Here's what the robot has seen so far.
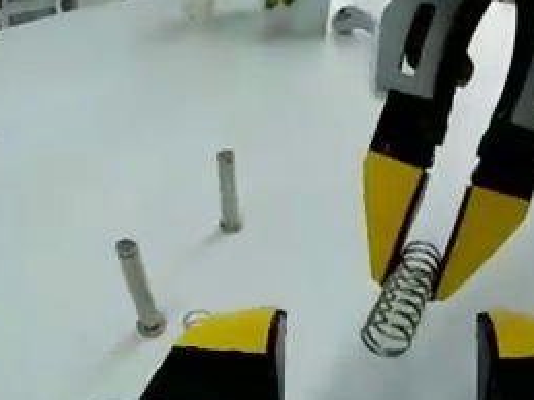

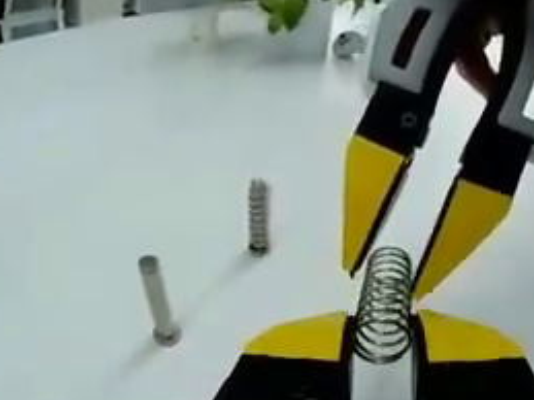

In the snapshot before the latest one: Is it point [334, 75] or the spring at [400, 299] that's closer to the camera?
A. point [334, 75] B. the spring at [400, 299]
B
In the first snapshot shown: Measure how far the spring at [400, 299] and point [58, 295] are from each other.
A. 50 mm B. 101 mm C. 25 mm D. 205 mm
D
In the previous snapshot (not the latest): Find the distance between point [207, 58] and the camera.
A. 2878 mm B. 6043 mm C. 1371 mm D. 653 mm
D
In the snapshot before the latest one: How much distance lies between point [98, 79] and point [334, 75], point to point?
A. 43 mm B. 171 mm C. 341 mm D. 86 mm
C
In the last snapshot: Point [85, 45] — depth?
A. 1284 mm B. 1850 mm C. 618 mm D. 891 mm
D
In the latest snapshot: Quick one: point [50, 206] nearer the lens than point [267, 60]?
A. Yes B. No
A
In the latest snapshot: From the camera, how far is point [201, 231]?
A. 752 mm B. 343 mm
B
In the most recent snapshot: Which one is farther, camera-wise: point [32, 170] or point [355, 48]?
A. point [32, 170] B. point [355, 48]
B
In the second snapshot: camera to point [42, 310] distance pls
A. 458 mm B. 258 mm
B
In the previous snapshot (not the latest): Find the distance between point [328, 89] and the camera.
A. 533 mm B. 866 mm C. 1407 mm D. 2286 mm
A
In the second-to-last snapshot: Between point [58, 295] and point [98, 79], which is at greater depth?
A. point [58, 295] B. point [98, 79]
B
